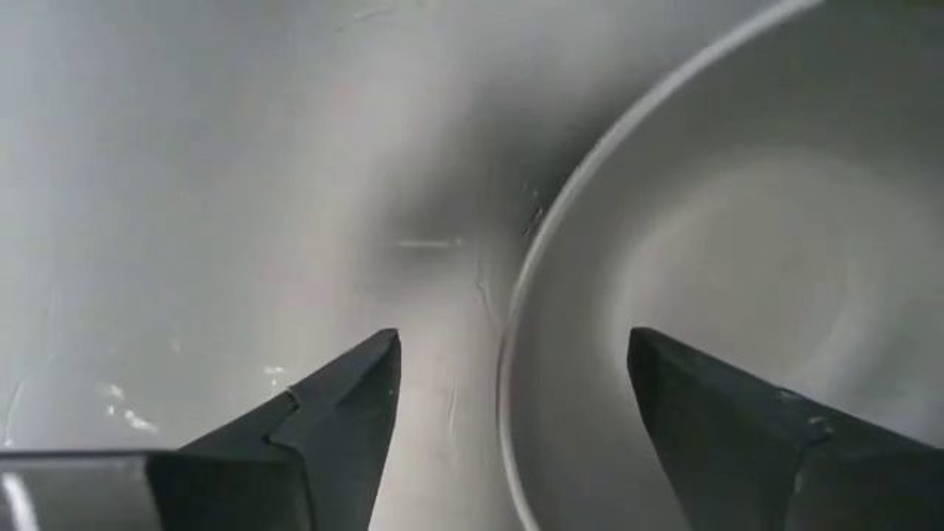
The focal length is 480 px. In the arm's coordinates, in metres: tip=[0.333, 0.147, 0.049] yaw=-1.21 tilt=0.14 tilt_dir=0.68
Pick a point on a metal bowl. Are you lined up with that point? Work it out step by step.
Metal bowl: at (742, 230)
Where the gripper would land: (514, 300)
Offset right in the picture ≈ 0.066 m
Offset up in the picture ≈ 0.024 m
Picture right, in the arm's axes = (cos(yaw), sin(yaw)) = (cos(-1.21), sin(-1.21)) = (0.353, -0.936)
Picture up, in the arm's axes = (-sin(yaw), cos(yaw)) = (0.936, 0.353)
Move = offset right × picture right + offset up × picture up = 0.066 × (0.353, -0.936) + 0.024 × (0.936, 0.353) = (0.046, -0.053) m
New position = tip + move = (0.333, 0.147) + (0.046, -0.053) = (0.379, 0.094) m
Distance to move = √(0.046² + (-0.053)²) = 0.070 m
Lined up (within 0.02 m)? 0.070 ≥ 0.02, so no
